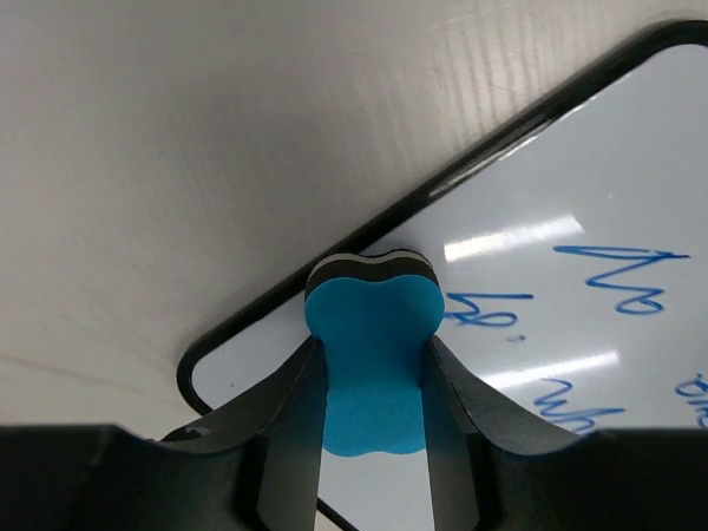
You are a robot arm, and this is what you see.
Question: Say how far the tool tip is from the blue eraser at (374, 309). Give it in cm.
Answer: Roughly 2.2 centimeters.

